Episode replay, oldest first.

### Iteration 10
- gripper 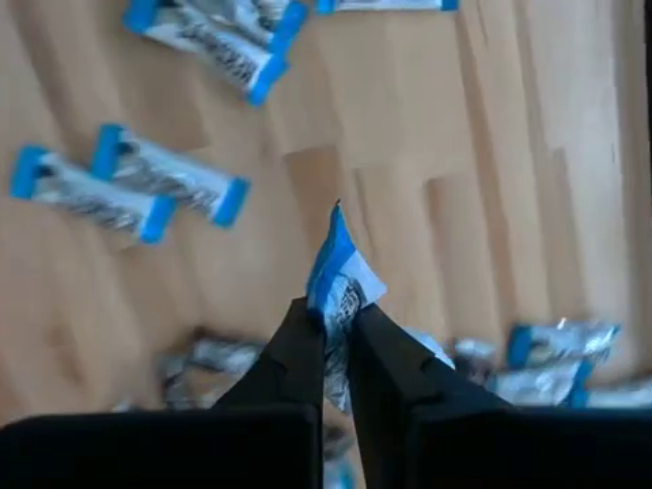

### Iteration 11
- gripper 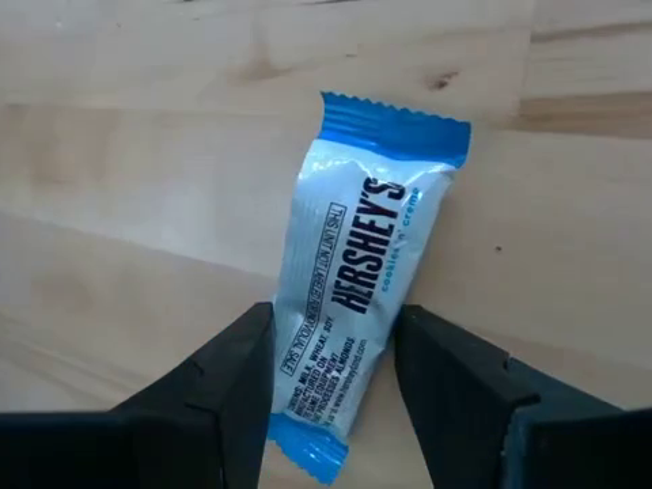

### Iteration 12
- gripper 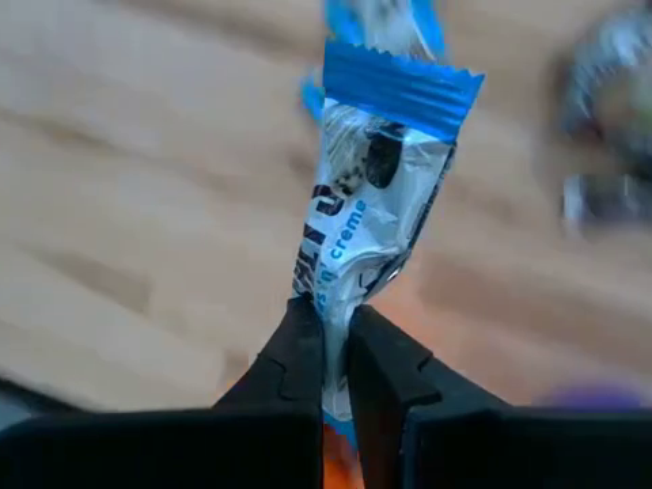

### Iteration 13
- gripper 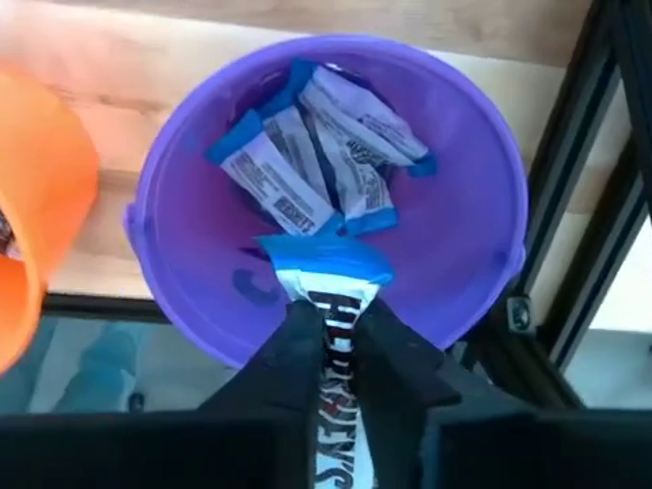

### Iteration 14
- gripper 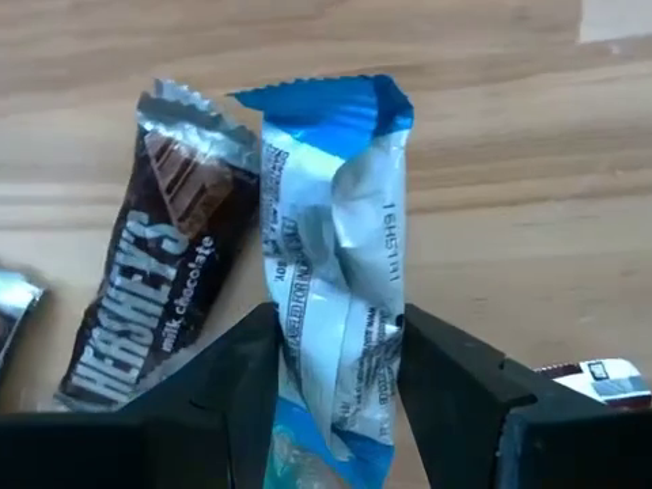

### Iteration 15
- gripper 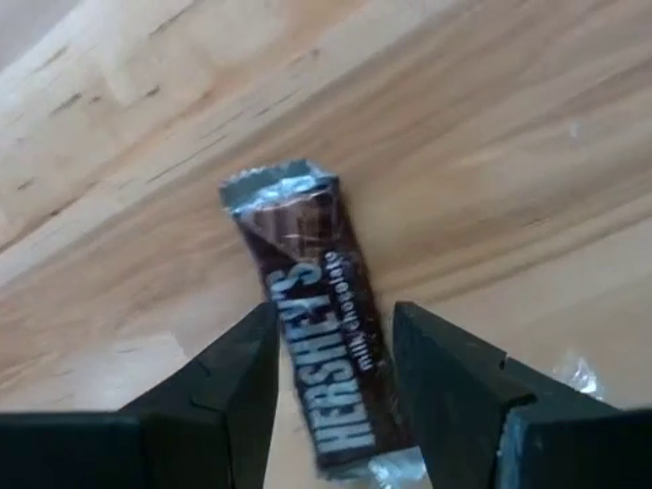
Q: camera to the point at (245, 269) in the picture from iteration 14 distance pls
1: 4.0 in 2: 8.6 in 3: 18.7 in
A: 1
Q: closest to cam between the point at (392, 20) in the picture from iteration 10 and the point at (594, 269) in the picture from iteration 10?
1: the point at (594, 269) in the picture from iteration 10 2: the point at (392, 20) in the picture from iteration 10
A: 2
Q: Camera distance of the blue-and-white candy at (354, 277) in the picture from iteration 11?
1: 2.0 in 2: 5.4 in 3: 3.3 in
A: 3
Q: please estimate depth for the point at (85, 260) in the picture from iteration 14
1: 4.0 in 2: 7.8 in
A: 1
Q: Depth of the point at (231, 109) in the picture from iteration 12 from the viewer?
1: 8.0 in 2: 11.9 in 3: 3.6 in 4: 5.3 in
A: 2
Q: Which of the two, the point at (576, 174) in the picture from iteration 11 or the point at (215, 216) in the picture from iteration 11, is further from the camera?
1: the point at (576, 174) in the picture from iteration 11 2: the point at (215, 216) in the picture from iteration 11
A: 2
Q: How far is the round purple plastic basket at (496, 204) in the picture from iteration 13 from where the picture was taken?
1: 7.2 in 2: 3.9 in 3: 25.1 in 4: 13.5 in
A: 1
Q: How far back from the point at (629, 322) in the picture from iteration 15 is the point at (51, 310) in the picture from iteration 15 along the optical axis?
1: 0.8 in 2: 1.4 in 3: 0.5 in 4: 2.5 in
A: 2
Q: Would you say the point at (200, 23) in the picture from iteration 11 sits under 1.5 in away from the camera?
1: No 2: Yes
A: 1
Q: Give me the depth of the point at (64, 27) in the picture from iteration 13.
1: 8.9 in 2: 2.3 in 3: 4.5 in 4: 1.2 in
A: 1
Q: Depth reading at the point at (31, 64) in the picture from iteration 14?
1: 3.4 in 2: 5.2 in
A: 1
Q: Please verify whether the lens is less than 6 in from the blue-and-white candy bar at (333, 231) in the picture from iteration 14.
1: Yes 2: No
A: 1
